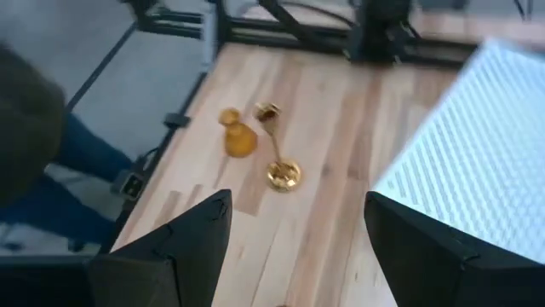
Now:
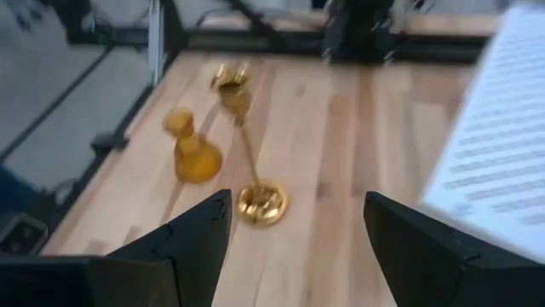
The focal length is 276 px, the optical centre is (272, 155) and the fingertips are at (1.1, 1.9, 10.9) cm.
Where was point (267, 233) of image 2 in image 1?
[286, 196]
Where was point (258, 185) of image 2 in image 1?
[280, 163]
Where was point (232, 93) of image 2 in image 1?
[268, 121]
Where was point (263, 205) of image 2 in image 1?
[284, 177]
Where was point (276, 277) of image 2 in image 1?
[289, 225]
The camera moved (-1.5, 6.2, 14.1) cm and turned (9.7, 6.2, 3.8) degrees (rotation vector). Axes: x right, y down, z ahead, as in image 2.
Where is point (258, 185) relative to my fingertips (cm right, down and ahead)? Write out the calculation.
In image 1: (280, 163)
Lens distortion: small
Without the rotation = (280, 163) rotated by (-9.7, -6.2, -3.8) degrees = (252, 211)
Shift in y = 211 - 185 = 26 px
Pixels from centre = 211 - 155 = 56 px
Depth = (focal length × move down - pixels from centre × move ahead) / shift = (276 × 6.2 - 56 × 14.1) / 26 = (1711.2 - 789.6) / 26 = 921.6 / 26 = 35.4 cm
Right of the camera = (x - centre x) × depth / focal length = (258 - 272) × 35.4 / 276 = -1.8 cm
Down from the camera = (y - centre y) × depth / focal length = (185 - 155) × 35.4 / 276 = 3.8 cm
From the fingertips = (right, down, depth) - fingertips = (-1.8, 3.8, 35.4) - (1.1, 1.9, 10.9) = (-2.9, 1.9, 24.5) cm
Between the fingers? no
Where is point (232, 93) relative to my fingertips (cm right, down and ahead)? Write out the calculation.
In image 1: (268, 121)
Lens distortion: small
Without the rotation = (268, 121) rotated by (-9.7, -6.2, -3.8) degrees = (237, 169)
Shift in y = 169 - 93 = 76 px
Pixels from centre = 169 - 155 = 14 px
Depth = (focal length × move down - pixels from centre × move ahead) / shift = (276 × 6.2 - 14 × 14.1) / 76 = (1711.2 - 197.4) / 76 = 1513.8 / 76 = 19.9 cm
Right of the camera = (x - centre x) × depth / focal length = (232 - 272) × 19.9 / 276 = -2.9 cm
Down from the camera = (y - centre y) × depth / focal length = (93 - 155) × 19.9 / 276 = -4.5 cm
From the fingertips = (right, down, depth) - fingertips = (-2.9, -4.5, 19.9) - (1.1, 1.9, 10.9) = (-4.0, -6.4, 9.0) cm
Between the fingers? no
